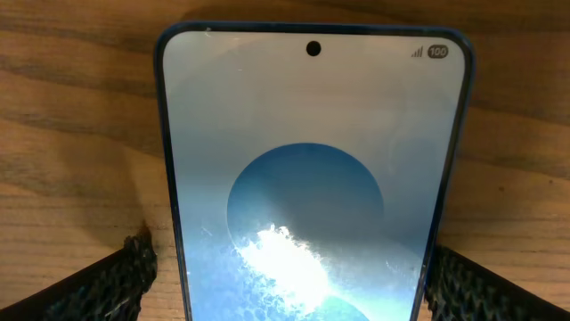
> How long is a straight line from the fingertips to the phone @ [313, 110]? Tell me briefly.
The gap between the jaw tips and the phone @ [313, 110] is about 5.4cm.
